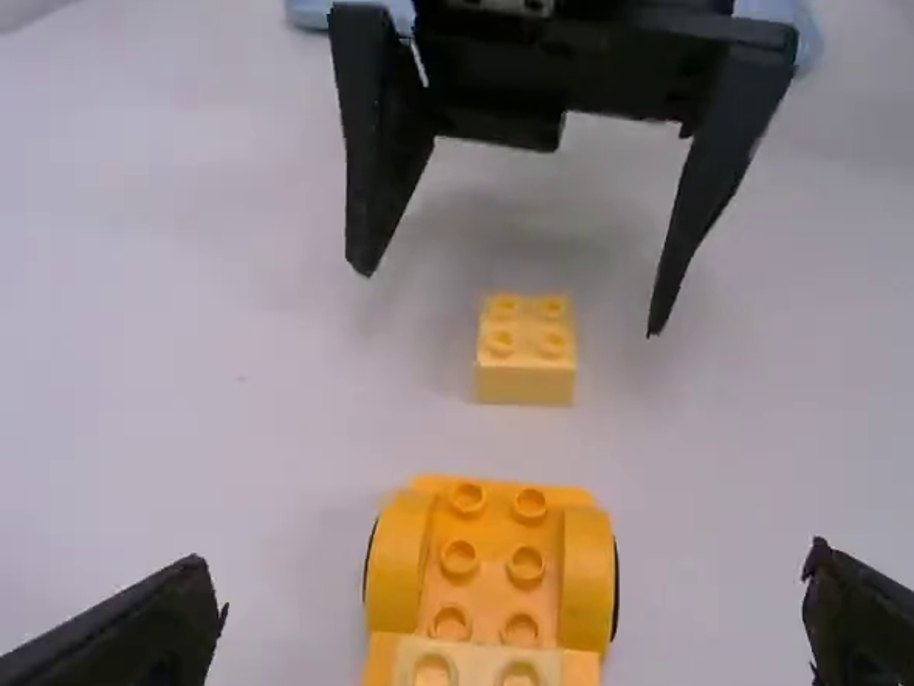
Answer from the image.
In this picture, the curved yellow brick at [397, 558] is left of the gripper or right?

left

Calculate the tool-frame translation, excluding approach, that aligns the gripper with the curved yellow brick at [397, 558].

left by 0.026 m; down by 0.026 m

